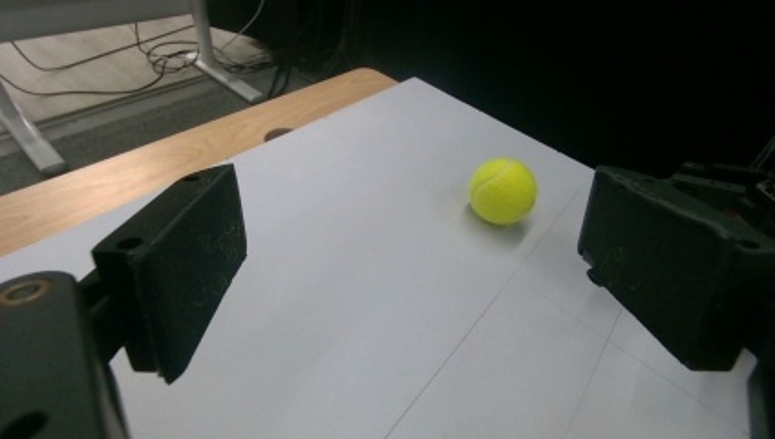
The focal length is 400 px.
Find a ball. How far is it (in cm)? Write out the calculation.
Location: (503, 191)
Edges: (468, 192), (538, 192)
Size in pixels = 538 - 468 = 70 px
Actual size: about 6.6 cm
Distance = focal length * actual size / size in pixels = 400 * 6.6 / 70 = 37.7 cm
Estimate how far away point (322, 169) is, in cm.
43.5
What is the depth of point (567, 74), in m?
1.02
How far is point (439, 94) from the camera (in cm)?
61.2
